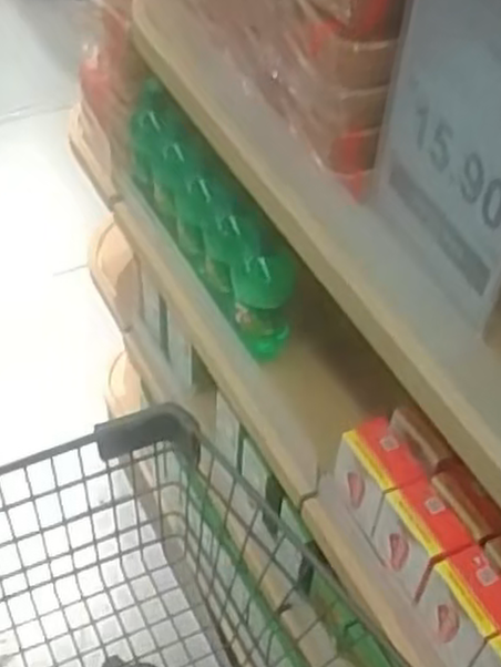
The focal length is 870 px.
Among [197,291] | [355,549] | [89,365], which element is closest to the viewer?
[355,549]

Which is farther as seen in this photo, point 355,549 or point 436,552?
point 355,549

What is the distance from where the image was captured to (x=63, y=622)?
895 millimetres

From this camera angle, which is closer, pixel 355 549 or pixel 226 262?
pixel 355 549

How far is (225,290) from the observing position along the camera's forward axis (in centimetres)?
89.5

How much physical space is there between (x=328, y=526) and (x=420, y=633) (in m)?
0.129

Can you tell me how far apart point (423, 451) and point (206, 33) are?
1.312ft

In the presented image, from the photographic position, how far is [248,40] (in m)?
0.699

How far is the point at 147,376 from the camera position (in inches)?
50.91

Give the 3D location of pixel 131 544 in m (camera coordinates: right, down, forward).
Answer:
(-0.129, 0.228, 0.918)

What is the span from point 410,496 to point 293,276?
259 millimetres

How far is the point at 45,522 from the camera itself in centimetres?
82.9

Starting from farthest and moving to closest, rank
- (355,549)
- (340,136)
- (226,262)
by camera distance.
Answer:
(226,262) > (355,549) > (340,136)

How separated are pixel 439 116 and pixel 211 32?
28.7 centimetres

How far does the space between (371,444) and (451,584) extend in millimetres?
133

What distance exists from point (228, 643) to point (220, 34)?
60.1 cm

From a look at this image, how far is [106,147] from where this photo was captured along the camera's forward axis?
1169mm

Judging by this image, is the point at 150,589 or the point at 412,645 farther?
the point at 150,589

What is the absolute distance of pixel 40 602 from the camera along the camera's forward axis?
886 mm

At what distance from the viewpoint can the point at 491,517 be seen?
65.8 centimetres

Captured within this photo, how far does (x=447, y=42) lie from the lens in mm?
521

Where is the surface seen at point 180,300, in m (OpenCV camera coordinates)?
(-0.084, -0.038, 1.034)

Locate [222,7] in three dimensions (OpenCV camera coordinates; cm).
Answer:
(-2.3, -25.7, 71.7)
